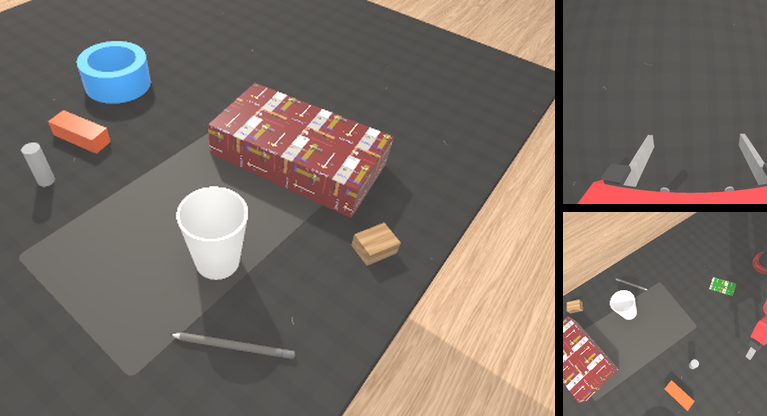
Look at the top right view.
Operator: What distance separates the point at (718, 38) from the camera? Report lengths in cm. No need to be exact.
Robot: Close to 22 centimetres.
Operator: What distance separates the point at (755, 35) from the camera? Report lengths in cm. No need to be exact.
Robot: Close to 23 centimetres.
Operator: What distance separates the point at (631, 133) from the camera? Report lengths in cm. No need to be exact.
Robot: Close to 20 centimetres.
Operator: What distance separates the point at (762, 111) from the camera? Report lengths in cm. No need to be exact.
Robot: Close to 22 centimetres.
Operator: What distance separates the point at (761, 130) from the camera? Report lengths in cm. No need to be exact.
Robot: Close to 21 centimetres.
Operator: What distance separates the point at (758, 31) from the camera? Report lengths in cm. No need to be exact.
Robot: Close to 23 centimetres.
